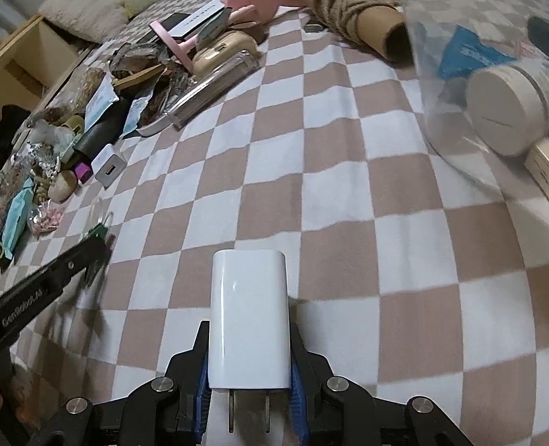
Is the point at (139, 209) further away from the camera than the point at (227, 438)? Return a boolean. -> True
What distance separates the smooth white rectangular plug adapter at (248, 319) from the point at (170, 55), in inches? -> About 14.4 inches.
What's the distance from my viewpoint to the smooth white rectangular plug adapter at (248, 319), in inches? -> 3.4 inches from the camera.
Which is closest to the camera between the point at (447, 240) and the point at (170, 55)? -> Going with the point at (447, 240).
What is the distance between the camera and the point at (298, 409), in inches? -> 2.7 inches or so.
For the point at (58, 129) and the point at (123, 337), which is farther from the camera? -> The point at (58, 129), by depth.
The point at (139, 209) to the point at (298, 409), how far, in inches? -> Somewhere around 7.8 inches.
